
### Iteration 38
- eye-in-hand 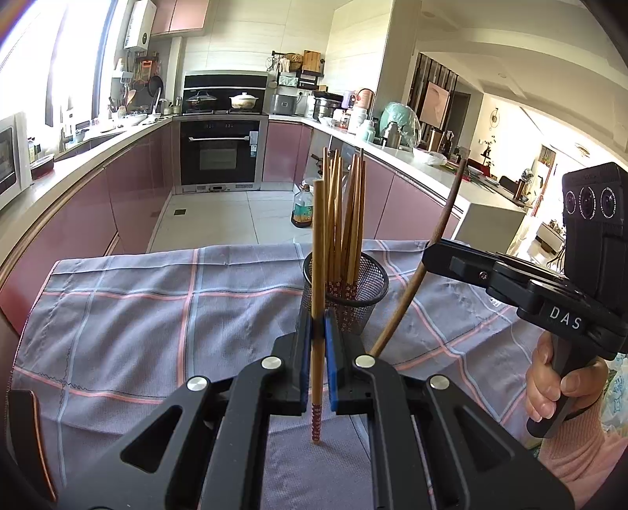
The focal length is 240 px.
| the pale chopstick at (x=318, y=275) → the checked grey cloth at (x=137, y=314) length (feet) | 1 |

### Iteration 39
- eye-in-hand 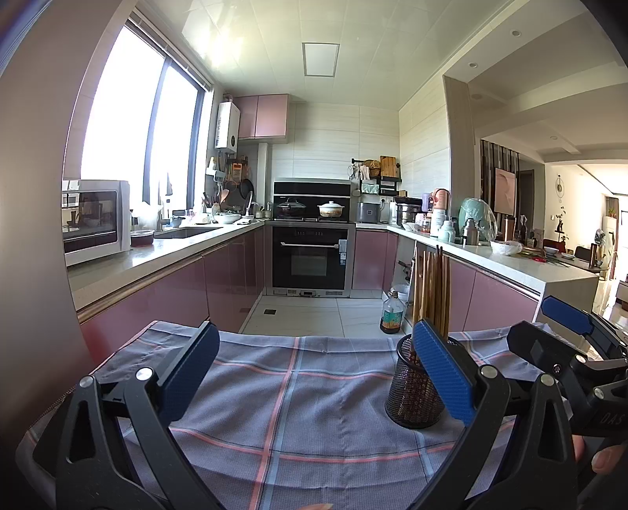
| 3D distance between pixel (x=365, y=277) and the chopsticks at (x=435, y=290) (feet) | 7 |
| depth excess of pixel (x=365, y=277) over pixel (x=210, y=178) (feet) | 1 |
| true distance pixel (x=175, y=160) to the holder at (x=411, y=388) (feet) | 7 |
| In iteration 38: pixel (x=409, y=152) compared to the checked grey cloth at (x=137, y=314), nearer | checked grey cloth at (x=137, y=314) |
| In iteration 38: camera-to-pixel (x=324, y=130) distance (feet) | 5 |
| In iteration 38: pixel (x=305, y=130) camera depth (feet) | 7 |
